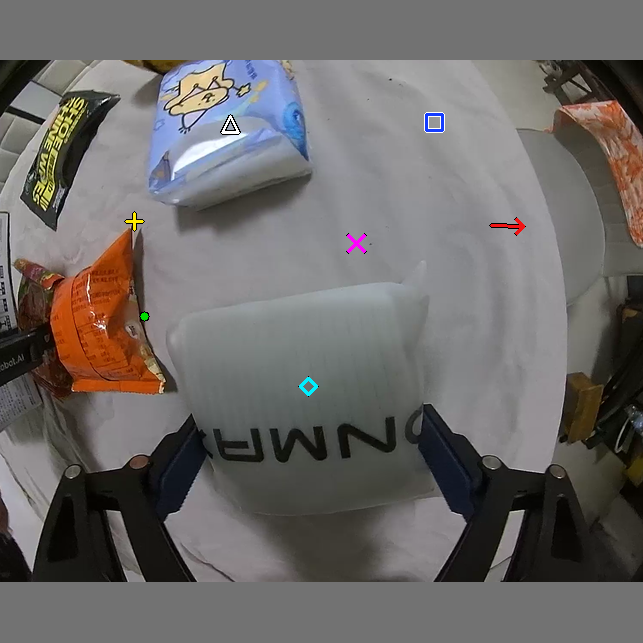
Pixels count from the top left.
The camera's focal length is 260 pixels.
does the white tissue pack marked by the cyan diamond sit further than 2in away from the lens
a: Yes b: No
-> a
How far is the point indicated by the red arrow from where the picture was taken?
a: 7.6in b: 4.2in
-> b
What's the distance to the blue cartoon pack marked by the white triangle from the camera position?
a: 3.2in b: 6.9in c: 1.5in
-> a
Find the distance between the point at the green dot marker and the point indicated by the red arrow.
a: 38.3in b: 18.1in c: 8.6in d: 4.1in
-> c
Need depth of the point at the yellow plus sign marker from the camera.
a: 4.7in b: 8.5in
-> a
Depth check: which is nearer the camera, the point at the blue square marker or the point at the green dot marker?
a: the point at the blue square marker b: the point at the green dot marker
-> a
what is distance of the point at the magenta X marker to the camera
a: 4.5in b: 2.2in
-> a
